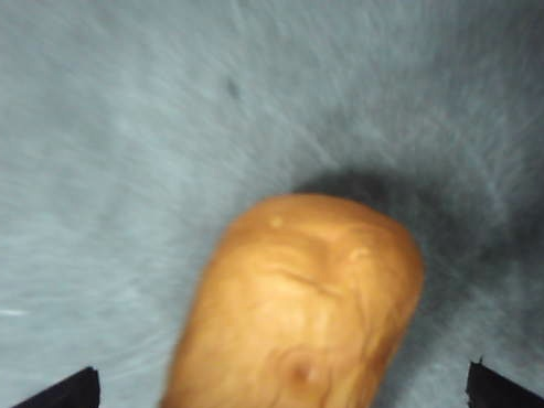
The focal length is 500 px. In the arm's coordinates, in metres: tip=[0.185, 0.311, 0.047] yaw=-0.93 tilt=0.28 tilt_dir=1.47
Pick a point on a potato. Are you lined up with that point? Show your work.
Potato: pixel (309, 292)
Where the gripper would land: (286, 382)
Error right in the image: about 0.007 m
Error up in the image: about 0.028 m
Image right, in the arm's axes = (cos(yaw), sin(yaw)) = (cos(-0.93), sin(-0.93)) = (0.598, -0.802)
Image up, in the arm's axes = (-sin(yaw), cos(yaw)) = (0.802, 0.598)
Move = error right * image right + error up * image up = 0.007 * (0.598, -0.802) + 0.028 * (0.802, 0.598) = (0.027, 0.011) m
Goal = tip + move = (0.185, 0.311) + (0.027, 0.011) = (0.212, 0.322) m
Length of the move = sqrt(0.027^2 + 0.011^2) = 0.029 m
Lined up (within 0.02 m)? 0.029 >= 0.02, so no
